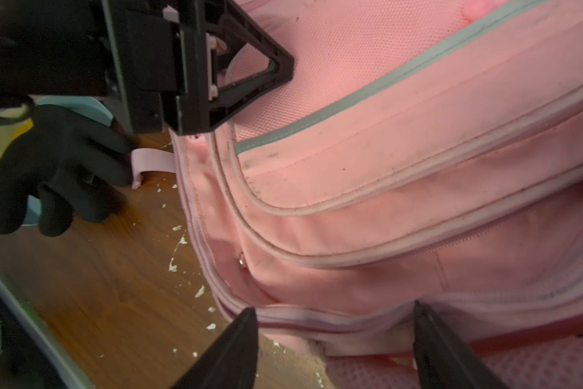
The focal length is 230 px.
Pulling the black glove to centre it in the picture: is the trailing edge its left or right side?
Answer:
left
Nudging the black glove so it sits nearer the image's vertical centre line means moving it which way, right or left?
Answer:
right
